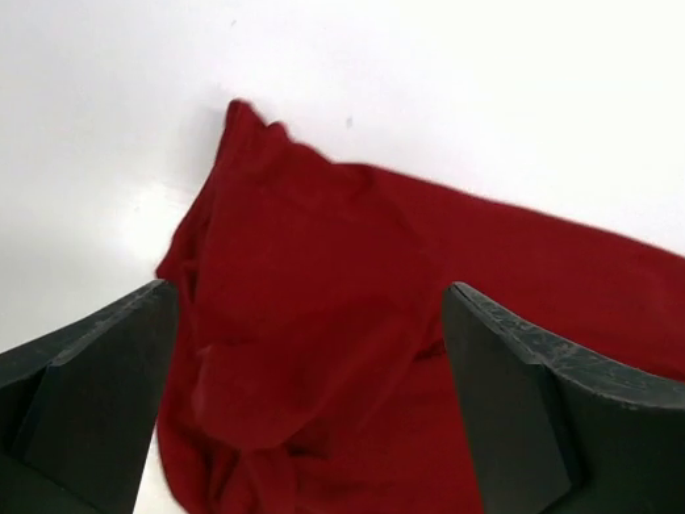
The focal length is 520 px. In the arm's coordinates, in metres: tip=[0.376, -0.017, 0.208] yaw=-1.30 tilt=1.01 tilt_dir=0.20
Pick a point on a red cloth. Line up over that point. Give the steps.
Red cloth: pixel (271, 253)
Going straight down, the gripper lands at: (290, 293)
Offset right in the image ≈ -0.012 m
Offset up in the image ≈ 0.026 m
Image right, in the arm's axes = (cos(yaw), sin(yaw)) = (cos(-1.30), sin(-1.30)) = (0.267, -0.964)
Image up, in the arm's axes = (-sin(yaw), cos(yaw)) = (0.964, 0.267)
Move = offset right × image right + offset up × image up = -0.012 × (0.267, -0.964) + 0.026 × (0.964, 0.267) = (0.022, 0.019) m
Goal = tip + move = (0.376, -0.017) + (0.022, 0.019) = (0.398, 0.002) m
Length of the move = √(0.022² + 0.019²) = 0.029 m
Already lined up (within 0.02 m)? 0.029 ≥ 0.02, so no
